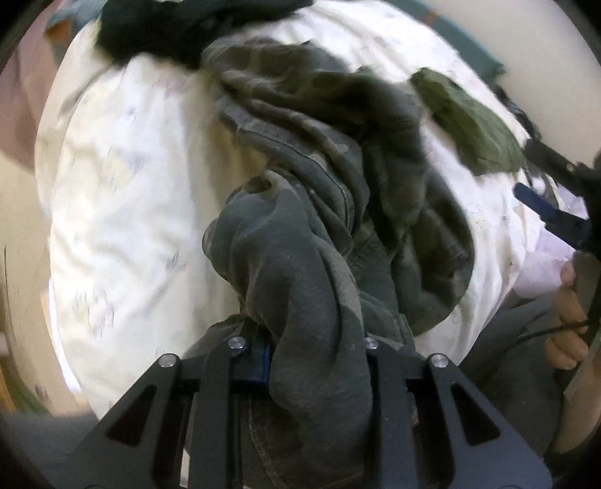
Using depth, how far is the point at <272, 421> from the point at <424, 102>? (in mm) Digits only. 539
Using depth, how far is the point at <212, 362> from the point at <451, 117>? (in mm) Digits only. 491
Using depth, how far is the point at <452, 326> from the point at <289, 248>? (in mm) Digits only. 220
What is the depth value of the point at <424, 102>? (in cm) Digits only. 37.0
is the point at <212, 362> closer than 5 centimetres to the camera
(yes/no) No
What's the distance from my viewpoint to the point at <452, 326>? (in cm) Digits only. 20.0
